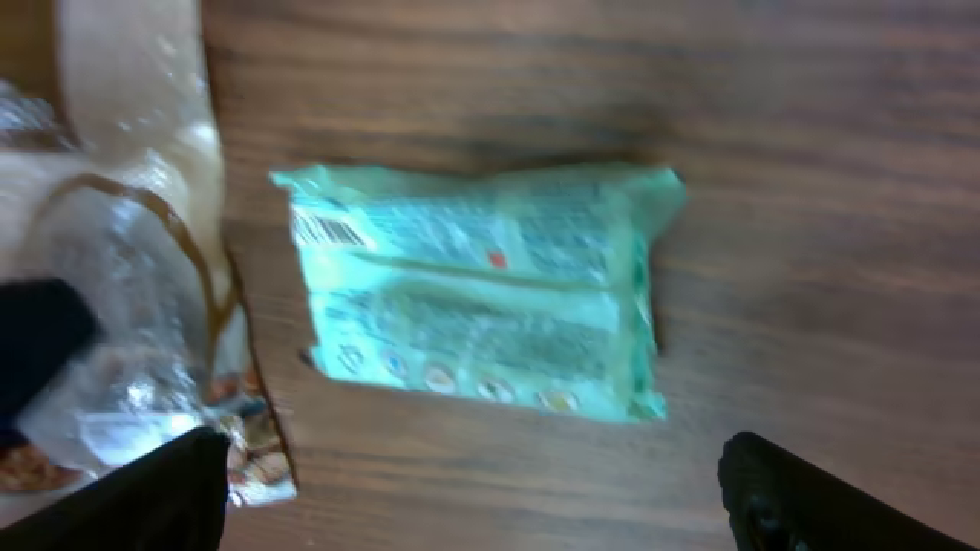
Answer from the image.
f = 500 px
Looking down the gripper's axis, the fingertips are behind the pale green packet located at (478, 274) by 5.5 centimeters.
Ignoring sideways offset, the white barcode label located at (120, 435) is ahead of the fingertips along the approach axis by 8.5 centimeters.
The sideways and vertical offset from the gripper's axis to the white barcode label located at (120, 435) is 15.3 centimeters left and 7.5 centimeters down.
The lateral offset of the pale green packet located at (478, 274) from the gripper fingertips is 0.2 centimeters left.
